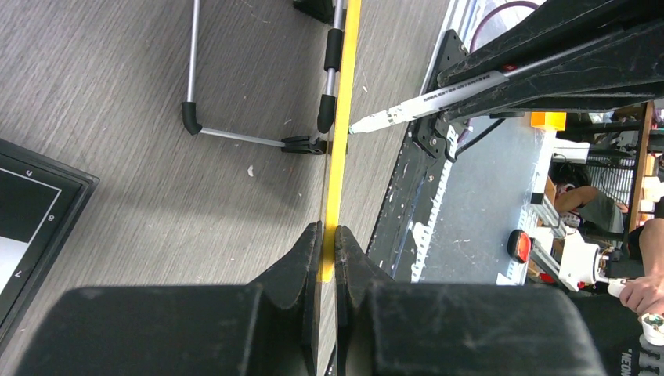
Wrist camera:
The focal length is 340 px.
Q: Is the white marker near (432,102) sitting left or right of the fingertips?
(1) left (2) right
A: (2)
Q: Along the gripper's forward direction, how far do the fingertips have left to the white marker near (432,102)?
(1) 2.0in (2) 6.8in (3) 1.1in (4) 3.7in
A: (1)
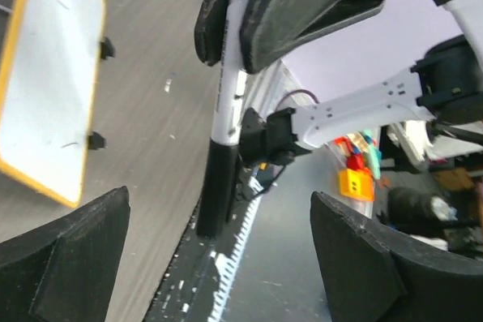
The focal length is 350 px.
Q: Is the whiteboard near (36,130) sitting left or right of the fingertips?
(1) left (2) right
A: (1)
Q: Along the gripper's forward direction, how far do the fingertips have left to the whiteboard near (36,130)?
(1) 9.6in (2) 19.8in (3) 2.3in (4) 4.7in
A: (4)
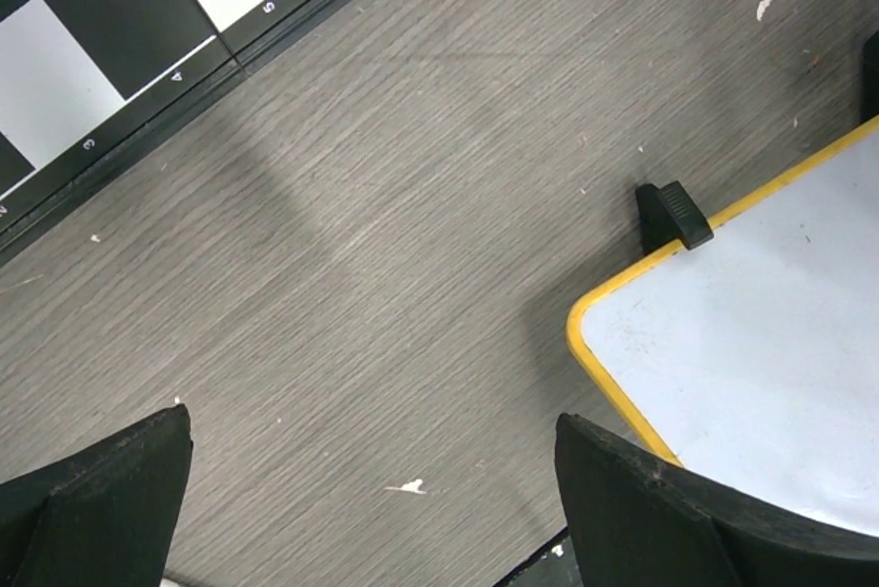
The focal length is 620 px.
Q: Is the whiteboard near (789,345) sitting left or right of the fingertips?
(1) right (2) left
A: (1)
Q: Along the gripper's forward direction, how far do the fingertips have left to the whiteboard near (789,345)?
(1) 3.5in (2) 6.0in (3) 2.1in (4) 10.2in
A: (1)
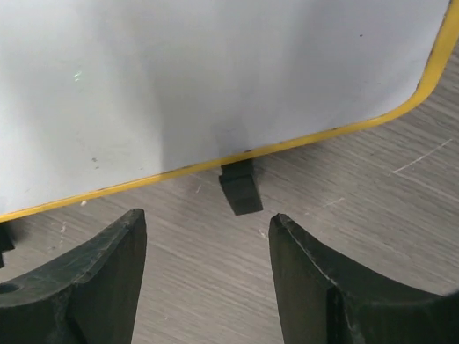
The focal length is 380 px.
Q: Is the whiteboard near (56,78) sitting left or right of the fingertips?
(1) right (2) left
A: (2)
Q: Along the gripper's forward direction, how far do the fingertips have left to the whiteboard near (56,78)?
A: 0.3in
